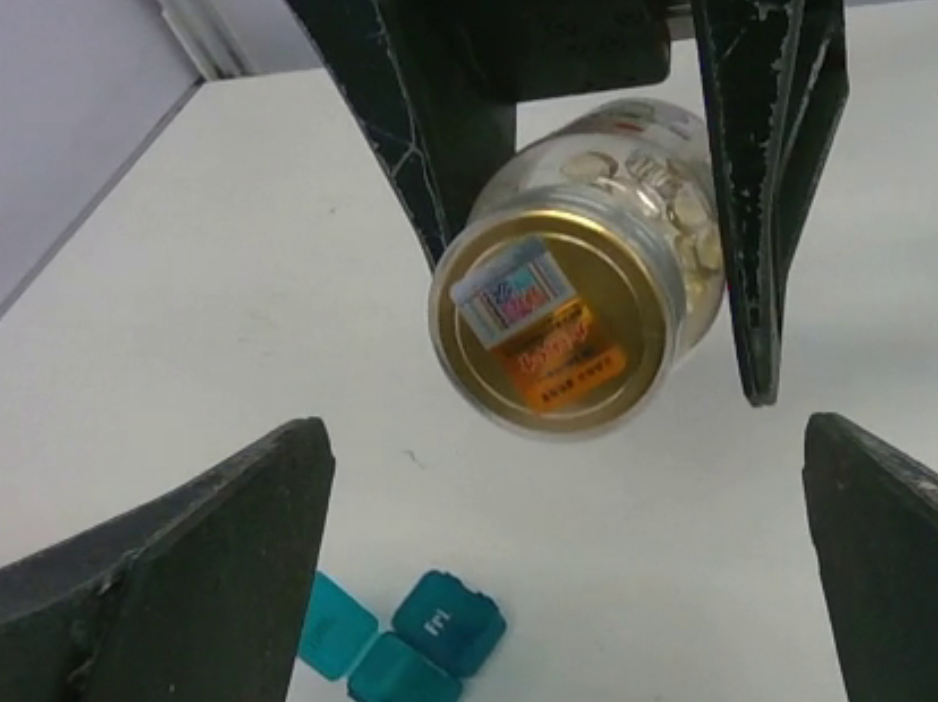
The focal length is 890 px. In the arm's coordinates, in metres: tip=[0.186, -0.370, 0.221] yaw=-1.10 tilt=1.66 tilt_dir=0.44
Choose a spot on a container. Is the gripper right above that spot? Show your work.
Container: pixel (581, 277)
Where the gripper would land: (563, 434)
Gap right in the picture ≈ 0.012 m
Gap up in the picture ≈ 0.006 m
Picture right, in the arm's axes = (cos(yaw), sin(yaw)) = (cos(-1.10), sin(-1.10)) = (0.454, -0.891)
Picture up, in the arm's axes = (-sin(yaw), cos(yaw)) = (0.891, 0.454)
Move = gap right × picture right + gap up × picture up = 0.012 × (0.454, -0.891) + 0.006 × (0.891, 0.454) = (0.011, -0.008) m
New position = tip + move = (0.186, -0.370) + (0.011, -0.008) = (0.197, -0.378) m
Length of the move = √(0.011² + (-0.008)²) = 0.014 m
Lined up (within 0.02 m)? 0.014 < 0.02, so yes
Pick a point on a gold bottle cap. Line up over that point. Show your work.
Gold bottle cap: pixel (551, 311)
Where the gripper would land: (563, 434)
Gap right in the picture ≈ 0.006 m
Gap up in the picture ≈ 0.005 m
Picture right, in the arm's axes = (cos(yaw), sin(yaw)) = (cos(-1.10), sin(-1.10)) = (0.454, -0.891)
Picture up, in the arm's axes = (-sin(yaw), cos(yaw)) = (0.891, 0.454)
Move = gap right × picture right + gap up × picture up = 0.006 × (0.454, -0.891) + 0.005 × (0.891, 0.454) = (0.007, -0.003) m
New position = tip + move = (0.186, -0.370) + (0.007, -0.003) = (0.193, -0.373) m
Length of the move = √(0.007² + (-0.003)²) = 0.008 m
Already lined up (within 0.02 m)? 0.008 < 0.02, so yes
